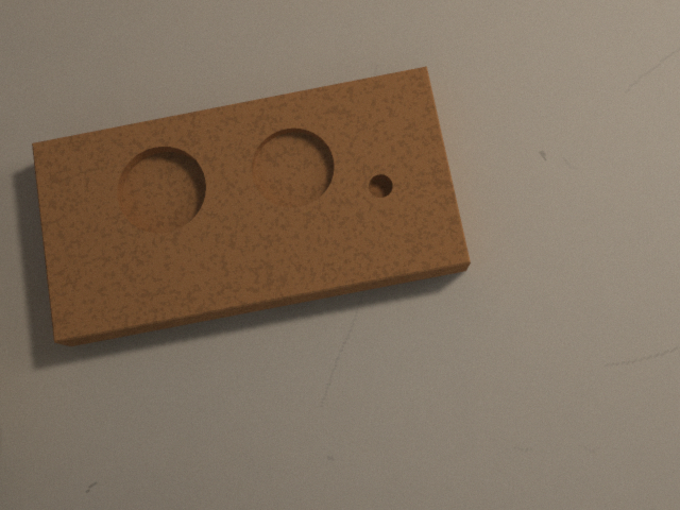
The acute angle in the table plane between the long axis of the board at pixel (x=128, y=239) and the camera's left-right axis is 10°.
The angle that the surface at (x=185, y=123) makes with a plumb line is 90°.
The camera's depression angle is 78°.
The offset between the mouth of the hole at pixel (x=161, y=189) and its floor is 0.2 inches.
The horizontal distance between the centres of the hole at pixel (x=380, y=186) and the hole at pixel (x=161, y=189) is 2.7 inches.
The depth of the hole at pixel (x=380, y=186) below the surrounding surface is 0.2 inches.
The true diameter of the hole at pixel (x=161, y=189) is 1.1 inches.
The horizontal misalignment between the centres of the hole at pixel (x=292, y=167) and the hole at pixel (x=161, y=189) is 1.6 inches.
